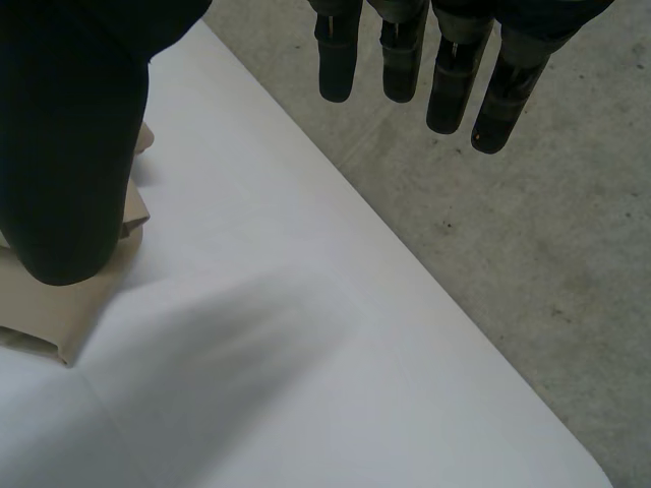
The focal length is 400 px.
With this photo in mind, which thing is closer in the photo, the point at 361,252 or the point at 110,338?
the point at 110,338

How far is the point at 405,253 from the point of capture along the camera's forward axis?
661mm

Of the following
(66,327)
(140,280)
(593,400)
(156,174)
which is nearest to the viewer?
(66,327)

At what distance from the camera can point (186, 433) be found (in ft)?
0.761

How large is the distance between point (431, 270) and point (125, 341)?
521mm

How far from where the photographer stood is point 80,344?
0.230m

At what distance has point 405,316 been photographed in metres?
0.503

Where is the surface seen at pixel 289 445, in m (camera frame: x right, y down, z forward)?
(-0.022, 0.138, 0.269)

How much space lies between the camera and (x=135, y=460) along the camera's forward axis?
0.206m

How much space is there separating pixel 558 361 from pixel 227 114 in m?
0.616

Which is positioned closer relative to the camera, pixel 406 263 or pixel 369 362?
pixel 369 362

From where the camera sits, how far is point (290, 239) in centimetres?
45.3

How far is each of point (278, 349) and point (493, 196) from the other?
438 mm

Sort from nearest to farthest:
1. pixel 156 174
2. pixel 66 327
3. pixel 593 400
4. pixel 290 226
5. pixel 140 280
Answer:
pixel 66 327 < pixel 140 280 < pixel 156 174 < pixel 290 226 < pixel 593 400

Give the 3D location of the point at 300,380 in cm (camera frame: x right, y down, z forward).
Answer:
(-1.7, 11.0, 31.4)

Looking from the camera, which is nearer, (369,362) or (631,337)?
(369,362)

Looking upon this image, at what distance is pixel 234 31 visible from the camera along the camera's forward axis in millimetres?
789

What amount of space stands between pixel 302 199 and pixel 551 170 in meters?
0.355

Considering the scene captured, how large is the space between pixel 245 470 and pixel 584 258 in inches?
21.18

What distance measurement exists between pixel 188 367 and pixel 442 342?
0.367 metres

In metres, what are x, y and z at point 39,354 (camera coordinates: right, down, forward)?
(-0.152, 0.061, 0.213)

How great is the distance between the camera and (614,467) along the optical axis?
583mm

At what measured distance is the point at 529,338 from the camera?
2.011ft
